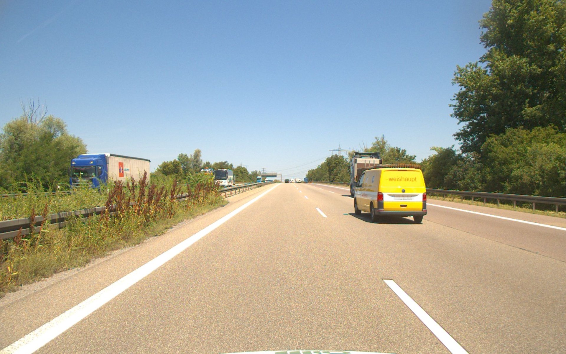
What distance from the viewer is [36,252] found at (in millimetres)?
8331

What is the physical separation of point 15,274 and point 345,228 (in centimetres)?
966

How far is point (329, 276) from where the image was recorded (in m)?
7.44

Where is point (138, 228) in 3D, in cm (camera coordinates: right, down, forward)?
(-401, 138, 1279)

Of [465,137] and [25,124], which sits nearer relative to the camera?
[465,137]

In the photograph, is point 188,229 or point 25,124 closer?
point 188,229

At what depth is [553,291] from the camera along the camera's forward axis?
665 centimetres

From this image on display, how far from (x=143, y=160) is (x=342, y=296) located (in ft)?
173

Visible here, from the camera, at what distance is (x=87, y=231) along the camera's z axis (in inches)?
396

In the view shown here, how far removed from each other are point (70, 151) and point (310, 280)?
54.8 metres

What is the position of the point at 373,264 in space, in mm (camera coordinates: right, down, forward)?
(1549, 1550, 8603)

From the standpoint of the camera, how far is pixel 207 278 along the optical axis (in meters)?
7.34

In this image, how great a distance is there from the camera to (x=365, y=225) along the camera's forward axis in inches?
627

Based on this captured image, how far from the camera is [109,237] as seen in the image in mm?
10174

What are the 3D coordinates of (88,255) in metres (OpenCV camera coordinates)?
(-3.90, 1.51, 9.32)

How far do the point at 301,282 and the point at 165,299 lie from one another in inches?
80.4

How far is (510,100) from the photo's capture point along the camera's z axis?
41808 mm

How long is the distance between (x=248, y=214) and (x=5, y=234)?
12.2 metres

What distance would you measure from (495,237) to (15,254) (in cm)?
1138

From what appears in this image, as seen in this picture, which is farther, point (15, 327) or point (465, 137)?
point (465, 137)

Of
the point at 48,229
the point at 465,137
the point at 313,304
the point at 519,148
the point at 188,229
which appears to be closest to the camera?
the point at 313,304

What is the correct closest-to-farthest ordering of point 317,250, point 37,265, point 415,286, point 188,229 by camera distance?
1. point 415,286
2. point 37,265
3. point 317,250
4. point 188,229

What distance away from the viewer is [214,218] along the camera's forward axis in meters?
17.9
